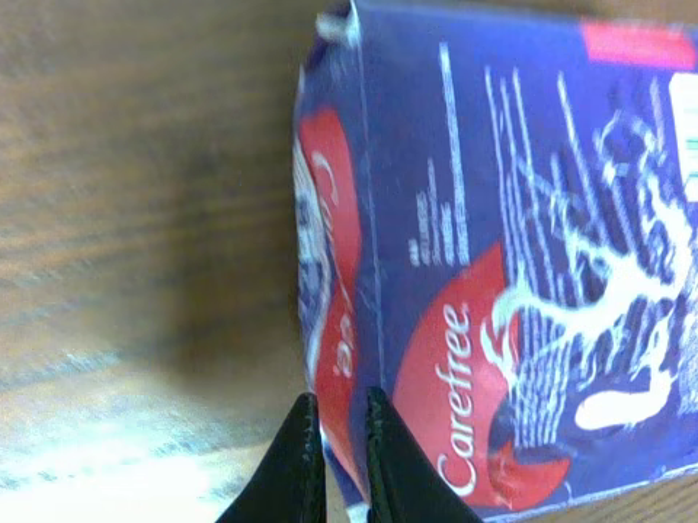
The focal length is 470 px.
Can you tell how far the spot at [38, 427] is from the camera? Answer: 12.8 cm
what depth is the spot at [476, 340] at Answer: 11.6 cm
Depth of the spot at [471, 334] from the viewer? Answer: 11.6 cm
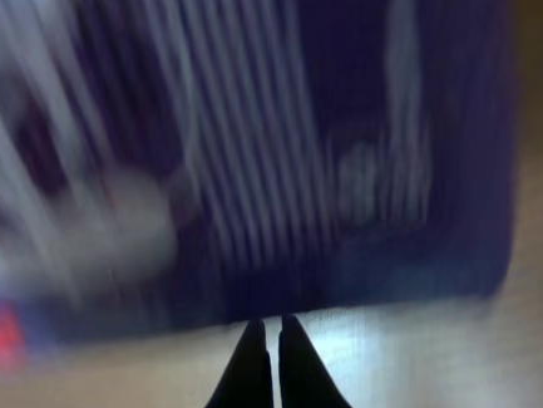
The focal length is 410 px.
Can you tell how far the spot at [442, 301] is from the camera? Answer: 12.0 cm
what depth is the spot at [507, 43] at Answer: 9.1 cm
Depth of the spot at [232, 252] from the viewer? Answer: 12.0 cm
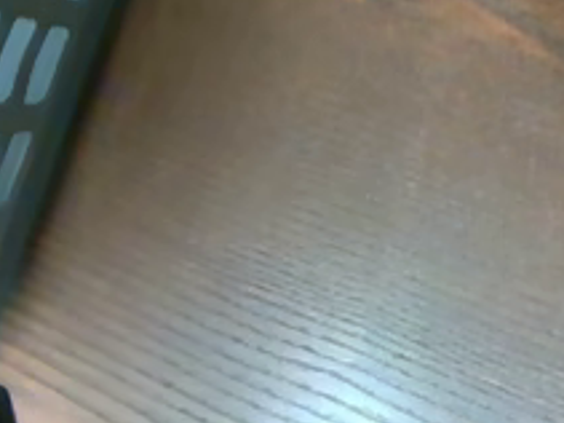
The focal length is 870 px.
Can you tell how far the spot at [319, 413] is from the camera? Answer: 32.9 cm
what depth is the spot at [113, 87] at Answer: 34.5 cm
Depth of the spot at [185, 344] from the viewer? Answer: 34.3 cm
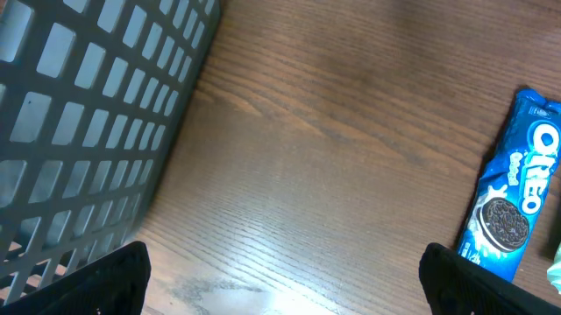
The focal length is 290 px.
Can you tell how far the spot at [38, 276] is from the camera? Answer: 20.2 cm
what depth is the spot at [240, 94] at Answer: 32.6 cm
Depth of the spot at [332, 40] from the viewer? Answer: 31.4 cm
